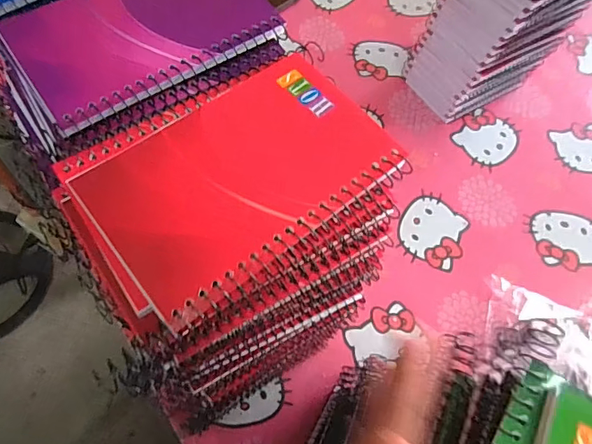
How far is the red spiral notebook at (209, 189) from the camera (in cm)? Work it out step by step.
Endpoints: (99, 256), (357, 105)
True size: about 13.7 cm
Size in pixels = sqrt((357 - 99)^2 + (256 - 105)^2) = 299 px
Focal length: about 450 px
Distance from the camera = focal length * true size / size in pixels = 450 * 13.7 / 299 = 20.6 cm
